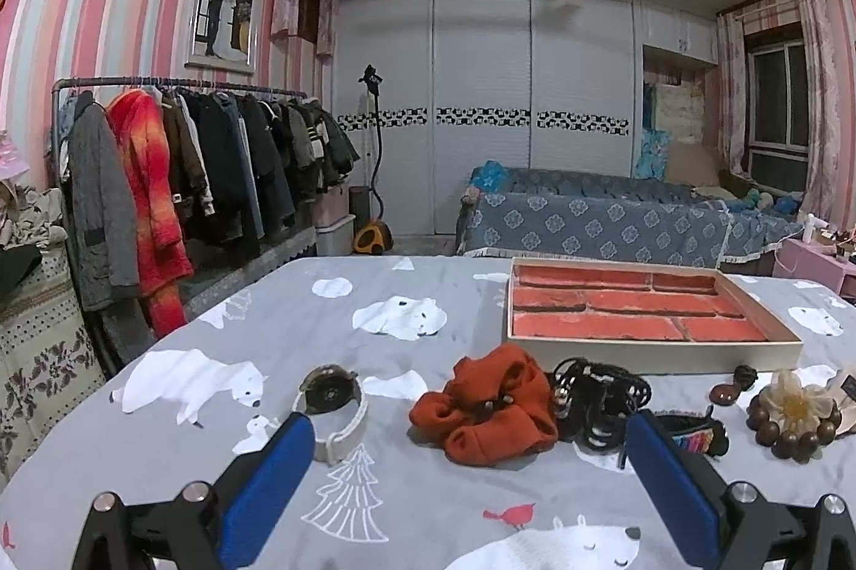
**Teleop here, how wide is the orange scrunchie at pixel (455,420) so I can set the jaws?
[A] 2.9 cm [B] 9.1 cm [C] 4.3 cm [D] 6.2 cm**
[B]

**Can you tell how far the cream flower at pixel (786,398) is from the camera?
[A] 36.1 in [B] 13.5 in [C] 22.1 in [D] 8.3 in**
[D]

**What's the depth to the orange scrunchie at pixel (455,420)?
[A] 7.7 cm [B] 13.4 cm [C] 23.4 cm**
[C]

